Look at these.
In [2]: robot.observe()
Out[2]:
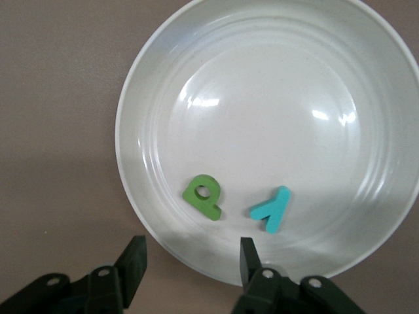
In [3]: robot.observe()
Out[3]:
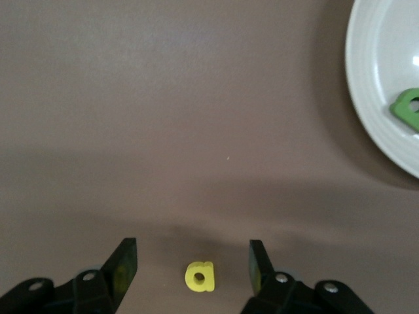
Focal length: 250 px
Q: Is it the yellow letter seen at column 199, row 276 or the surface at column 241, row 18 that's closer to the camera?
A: The surface at column 241, row 18.
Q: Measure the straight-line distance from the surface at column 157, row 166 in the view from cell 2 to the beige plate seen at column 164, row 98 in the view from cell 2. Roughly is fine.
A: 5 cm.
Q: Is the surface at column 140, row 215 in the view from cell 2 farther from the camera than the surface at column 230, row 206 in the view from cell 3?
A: No.
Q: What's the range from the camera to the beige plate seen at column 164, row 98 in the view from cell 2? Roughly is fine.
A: 18 cm.
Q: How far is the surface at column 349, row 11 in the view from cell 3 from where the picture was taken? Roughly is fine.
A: 18 cm.
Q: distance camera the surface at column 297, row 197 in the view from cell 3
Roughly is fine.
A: 21 cm.
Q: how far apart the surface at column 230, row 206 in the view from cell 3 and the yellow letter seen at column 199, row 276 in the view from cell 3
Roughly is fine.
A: 7 cm.
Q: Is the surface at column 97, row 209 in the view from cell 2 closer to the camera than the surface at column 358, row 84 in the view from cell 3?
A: No.
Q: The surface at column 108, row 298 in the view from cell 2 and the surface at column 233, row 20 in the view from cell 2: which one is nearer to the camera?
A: The surface at column 108, row 298 in the view from cell 2.
